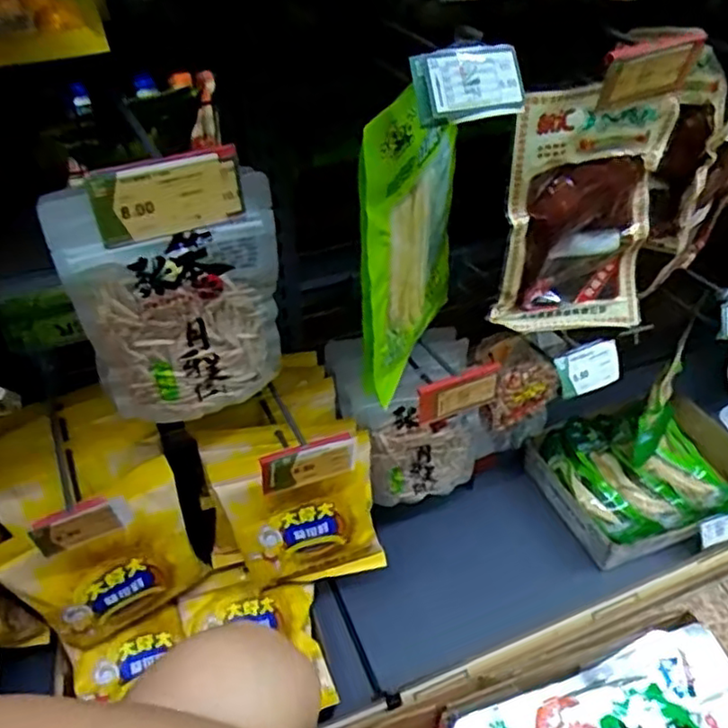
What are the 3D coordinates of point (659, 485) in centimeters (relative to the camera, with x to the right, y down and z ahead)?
(37.6, 15.5, 84.7)

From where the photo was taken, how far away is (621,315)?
63.2cm

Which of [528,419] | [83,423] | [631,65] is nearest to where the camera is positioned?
[631,65]

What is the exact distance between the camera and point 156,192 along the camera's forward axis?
35.9 centimetres

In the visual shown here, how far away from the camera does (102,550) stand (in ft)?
1.858

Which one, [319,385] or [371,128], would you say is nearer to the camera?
[371,128]

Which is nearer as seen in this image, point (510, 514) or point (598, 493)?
point (598, 493)

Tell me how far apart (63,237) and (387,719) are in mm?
379

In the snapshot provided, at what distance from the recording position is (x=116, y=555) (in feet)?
1.891

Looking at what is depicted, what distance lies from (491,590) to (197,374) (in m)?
0.608

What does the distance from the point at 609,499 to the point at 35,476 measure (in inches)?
25.29

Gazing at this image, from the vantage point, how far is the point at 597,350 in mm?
636

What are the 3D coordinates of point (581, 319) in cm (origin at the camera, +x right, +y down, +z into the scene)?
(20.9, -4.3, 63.8)

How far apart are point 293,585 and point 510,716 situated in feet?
0.970

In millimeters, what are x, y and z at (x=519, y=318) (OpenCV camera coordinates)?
(150, -44, 637)

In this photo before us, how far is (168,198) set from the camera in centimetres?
36.4

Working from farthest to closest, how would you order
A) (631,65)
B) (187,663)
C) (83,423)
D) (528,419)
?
(528,419) → (83,423) → (631,65) → (187,663)

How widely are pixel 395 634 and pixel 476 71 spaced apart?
768 millimetres

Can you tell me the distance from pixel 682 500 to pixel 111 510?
2.227ft

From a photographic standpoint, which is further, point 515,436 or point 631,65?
point 515,436

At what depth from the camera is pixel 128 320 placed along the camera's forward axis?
45.6cm

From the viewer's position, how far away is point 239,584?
2.271 feet

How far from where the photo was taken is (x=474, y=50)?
38.9cm
